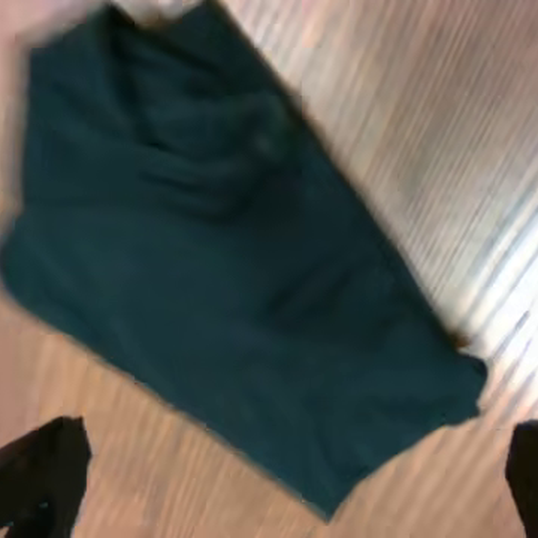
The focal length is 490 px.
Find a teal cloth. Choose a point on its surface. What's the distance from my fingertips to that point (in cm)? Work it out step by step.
Where the fingertips would meet: at (296, 445), depth ≈ 9.5 cm
Teal cloth: at (198, 251), depth ≈ 20.9 cm
Forward = object depth − fingertip depth = 20.9 − 9.5 = 11.4 cm
Right of the fingertips ≈ -4.3 cm
Down from the fingertips ≈ -4.1 cm
Distance = √(forward² + right² + down²) = √(11.4² + (-4.3)² + (-4.1)²) = 12.9 cm
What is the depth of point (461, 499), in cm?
25.2
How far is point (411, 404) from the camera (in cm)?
22.9
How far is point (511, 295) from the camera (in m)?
0.205
